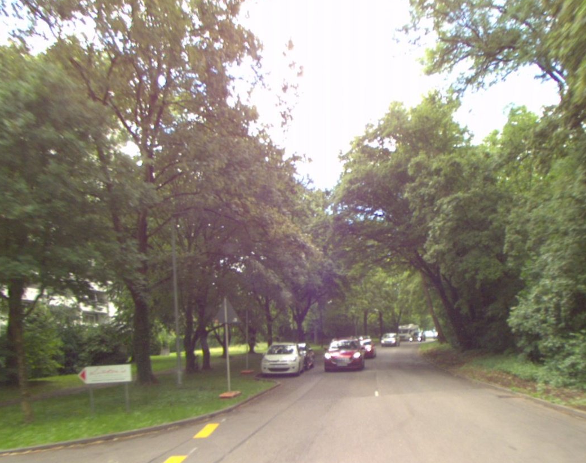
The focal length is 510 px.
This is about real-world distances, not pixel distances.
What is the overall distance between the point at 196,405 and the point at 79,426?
12.3 feet

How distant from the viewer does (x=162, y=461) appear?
736cm

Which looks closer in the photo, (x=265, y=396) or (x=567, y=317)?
(x=567, y=317)

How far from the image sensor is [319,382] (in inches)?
772

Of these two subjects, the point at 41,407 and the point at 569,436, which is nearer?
the point at 569,436

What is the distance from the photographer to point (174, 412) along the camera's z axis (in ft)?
41.1

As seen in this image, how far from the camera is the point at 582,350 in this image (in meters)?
12.8

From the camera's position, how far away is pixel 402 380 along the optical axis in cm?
1964

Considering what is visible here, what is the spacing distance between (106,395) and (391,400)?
990 cm

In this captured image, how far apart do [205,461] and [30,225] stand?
6.36m

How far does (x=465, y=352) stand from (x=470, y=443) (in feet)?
76.2

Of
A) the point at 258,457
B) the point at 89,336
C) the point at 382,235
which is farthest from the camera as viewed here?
the point at 89,336

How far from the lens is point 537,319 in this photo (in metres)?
14.6

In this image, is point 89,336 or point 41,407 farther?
point 89,336

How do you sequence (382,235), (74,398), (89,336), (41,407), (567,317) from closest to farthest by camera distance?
(567,317) < (41,407) < (74,398) < (382,235) < (89,336)

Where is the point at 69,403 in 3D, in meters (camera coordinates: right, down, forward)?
(-7.31, 5.57, 16.22)

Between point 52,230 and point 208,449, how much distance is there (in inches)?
225

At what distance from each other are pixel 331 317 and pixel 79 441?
169ft

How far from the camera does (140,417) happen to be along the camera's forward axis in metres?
11.6

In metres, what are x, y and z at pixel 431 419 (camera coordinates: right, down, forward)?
(3.01, 4.04, 10.44)

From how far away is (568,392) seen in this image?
40.9 feet

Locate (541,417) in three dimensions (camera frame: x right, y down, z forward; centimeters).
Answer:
(530, 390, 1014)

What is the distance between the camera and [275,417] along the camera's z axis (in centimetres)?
1152
